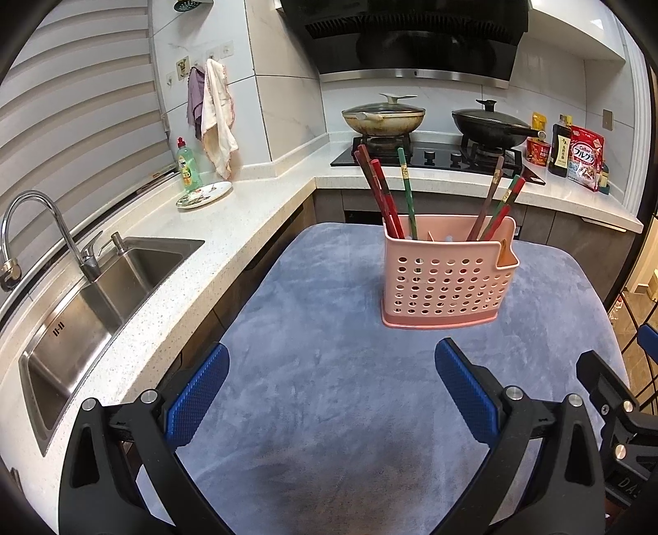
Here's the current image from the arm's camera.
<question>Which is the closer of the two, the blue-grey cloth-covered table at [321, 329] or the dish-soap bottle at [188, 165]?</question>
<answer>The blue-grey cloth-covered table is the nearer one.</answer>
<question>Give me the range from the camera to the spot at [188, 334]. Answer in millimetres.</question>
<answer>341 millimetres from the camera.</answer>
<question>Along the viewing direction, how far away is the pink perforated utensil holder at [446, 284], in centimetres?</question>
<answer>That's 28.8 centimetres.</answer>
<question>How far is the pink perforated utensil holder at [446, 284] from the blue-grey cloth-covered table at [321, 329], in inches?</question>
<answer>7.3 inches or so.</answer>
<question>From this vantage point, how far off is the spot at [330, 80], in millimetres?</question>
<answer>The spot at [330, 80] sits about 979 millimetres away.</answer>
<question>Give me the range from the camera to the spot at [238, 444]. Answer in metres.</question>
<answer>It's roughly 0.231 metres from the lens.</answer>
